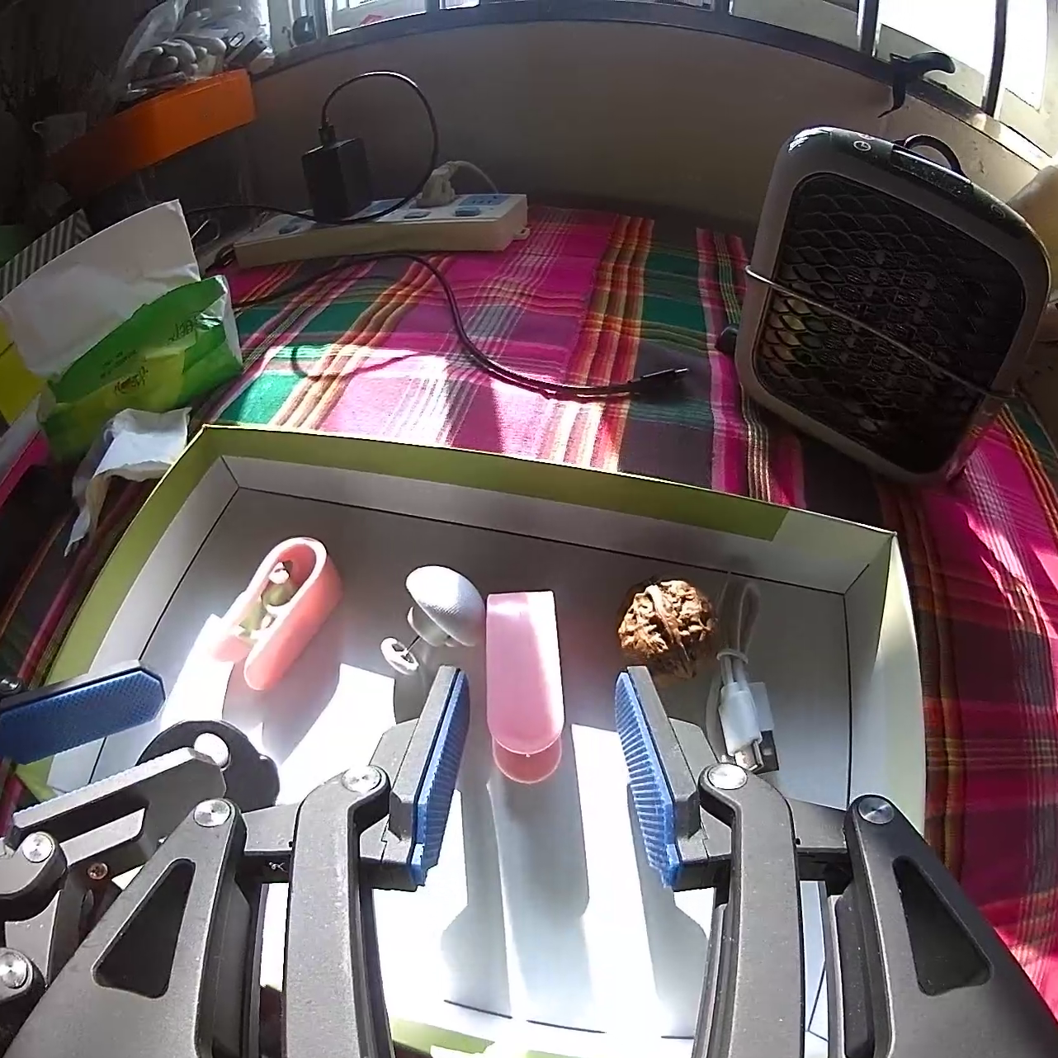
Suppose the walnut leans over sideways onto the power strip. Which side of the walnut should be propped, left or right, camera's view?
Answer: left
Suppose you tipped the photo onto its side so its top edge faced right. Which of the grey mushroom-shaped knob or the power strip would sit nearer the left edge?
Answer: the grey mushroom-shaped knob
Would lifting the green tissue pack straight up in the picture leave it on the right side of the image?
Answer: no
If the image were mirrored left to right before planning, on which side, left or right, would the green tissue pack appear?
Answer: right
Using a camera frame where z increases straight out from the lens, is the z value of the power strip smaller than that of the walnut?
Answer: no
Going from the top of the image toward the bottom, which do you get to later: the walnut or the green tissue pack?
Answer: the walnut
